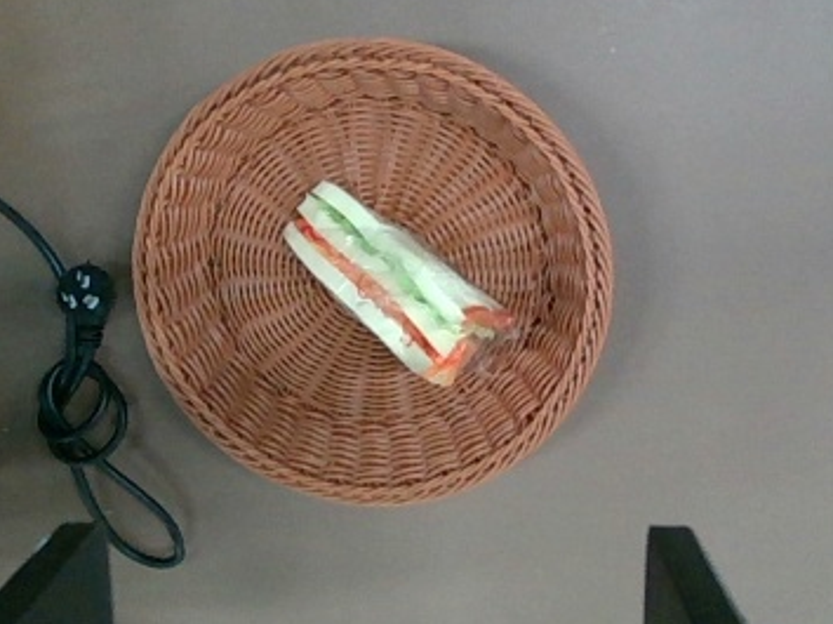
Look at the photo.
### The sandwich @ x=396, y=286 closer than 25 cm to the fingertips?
No.

